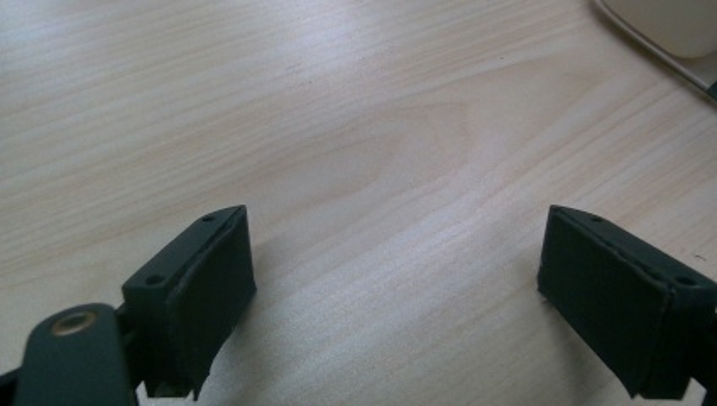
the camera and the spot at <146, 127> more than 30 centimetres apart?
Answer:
no
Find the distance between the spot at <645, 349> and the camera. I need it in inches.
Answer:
The range from the camera to the spot at <645, 349> is 2.4 inches.
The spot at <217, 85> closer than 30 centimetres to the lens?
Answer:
yes
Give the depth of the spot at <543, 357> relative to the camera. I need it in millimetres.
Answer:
Measured from the camera, the spot at <543, 357> is 94 millimetres away.
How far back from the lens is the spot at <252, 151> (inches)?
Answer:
The distance between the lens and the spot at <252, 151> is 5.0 inches.
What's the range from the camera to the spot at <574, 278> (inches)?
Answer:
In camera coordinates, the spot at <574, 278> has a depth of 3.1 inches.
